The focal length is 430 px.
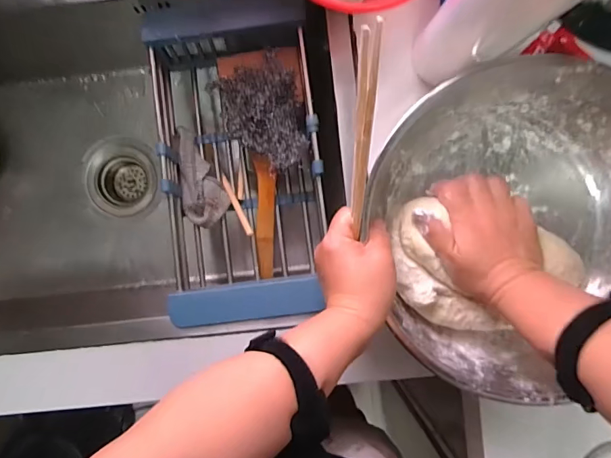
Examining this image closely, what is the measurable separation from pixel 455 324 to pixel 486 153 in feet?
0.608

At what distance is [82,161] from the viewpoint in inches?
24.65

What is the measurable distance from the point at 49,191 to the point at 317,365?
50.8 cm

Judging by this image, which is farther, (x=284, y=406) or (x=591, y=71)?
(x=591, y=71)

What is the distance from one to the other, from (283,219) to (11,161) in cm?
42.6

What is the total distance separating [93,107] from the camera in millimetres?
627

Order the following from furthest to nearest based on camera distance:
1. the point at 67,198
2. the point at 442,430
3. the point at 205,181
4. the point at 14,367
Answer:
the point at 14,367 → the point at 442,430 → the point at 67,198 → the point at 205,181

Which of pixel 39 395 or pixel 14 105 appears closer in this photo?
pixel 14 105

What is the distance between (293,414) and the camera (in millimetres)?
301

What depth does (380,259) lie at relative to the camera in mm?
382

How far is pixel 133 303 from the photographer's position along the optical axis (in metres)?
0.645

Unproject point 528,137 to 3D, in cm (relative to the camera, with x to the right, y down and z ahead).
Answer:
(23.5, -9.7, 48.0)

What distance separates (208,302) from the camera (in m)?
0.482

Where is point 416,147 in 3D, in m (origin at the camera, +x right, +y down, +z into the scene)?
(0.113, -0.085, 0.460)

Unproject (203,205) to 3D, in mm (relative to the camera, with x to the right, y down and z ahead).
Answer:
(-131, -30, 537)

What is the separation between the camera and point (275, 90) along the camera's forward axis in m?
0.504

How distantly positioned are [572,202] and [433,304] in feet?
0.634

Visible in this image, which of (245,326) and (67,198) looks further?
(67,198)

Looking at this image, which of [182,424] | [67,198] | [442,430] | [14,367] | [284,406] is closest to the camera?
[182,424]

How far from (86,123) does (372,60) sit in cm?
49.3

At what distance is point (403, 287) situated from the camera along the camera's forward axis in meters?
0.440

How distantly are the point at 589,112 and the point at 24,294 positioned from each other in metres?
0.731

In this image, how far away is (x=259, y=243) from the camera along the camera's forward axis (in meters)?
0.553
